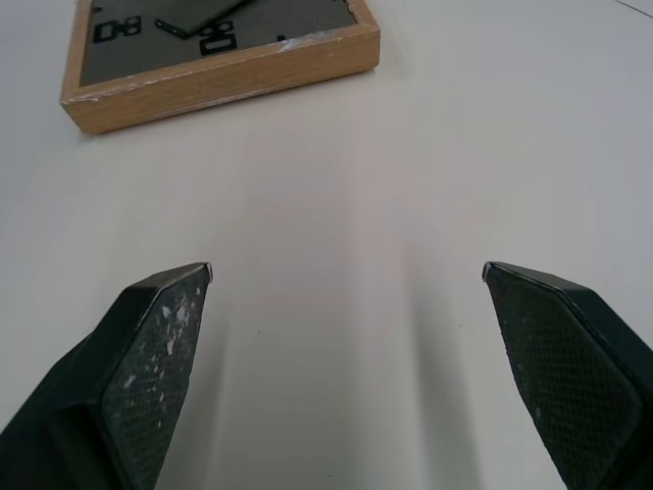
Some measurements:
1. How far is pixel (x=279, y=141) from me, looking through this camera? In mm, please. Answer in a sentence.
From the viewpoint of this photo, pixel (x=279, y=141) is 182mm away.
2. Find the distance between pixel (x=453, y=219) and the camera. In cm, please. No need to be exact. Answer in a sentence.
From where the picture was taken, pixel (x=453, y=219) is about 15cm away.
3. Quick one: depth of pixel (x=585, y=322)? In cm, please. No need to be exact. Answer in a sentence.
The camera sees pixel (x=585, y=322) at a depth of 7cm.
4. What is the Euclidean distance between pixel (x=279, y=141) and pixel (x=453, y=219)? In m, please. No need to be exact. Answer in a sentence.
Between pixel (x=279, y=141) and pixel (x=453, y=219), the distance is 0.08m.
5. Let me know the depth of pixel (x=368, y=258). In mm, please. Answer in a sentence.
The z-distance from the camera to pixel (x=368, y=258) is 149mm.
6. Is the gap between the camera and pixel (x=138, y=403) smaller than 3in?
Yes.
